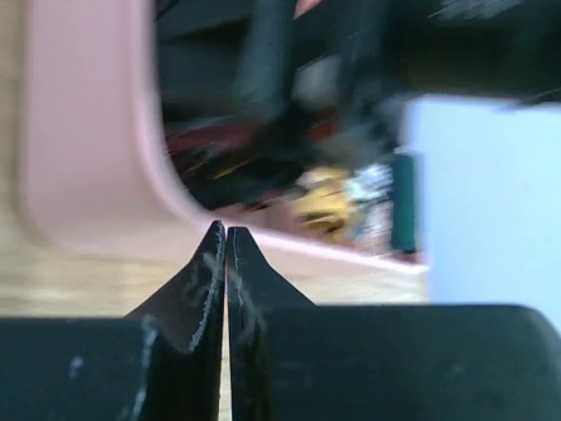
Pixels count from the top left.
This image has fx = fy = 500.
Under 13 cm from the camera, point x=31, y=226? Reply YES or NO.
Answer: NO
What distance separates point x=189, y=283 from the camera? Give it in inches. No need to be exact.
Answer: 4 in from the camera.
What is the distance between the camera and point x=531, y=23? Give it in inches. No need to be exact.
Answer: The camera is 5 in from point x=531, y=23.
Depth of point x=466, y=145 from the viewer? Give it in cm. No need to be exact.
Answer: About 79 cm.
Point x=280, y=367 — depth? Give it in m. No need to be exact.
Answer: About 0.03 m from the camera.
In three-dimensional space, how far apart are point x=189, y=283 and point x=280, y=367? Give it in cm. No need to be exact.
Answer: Around 7 cm.
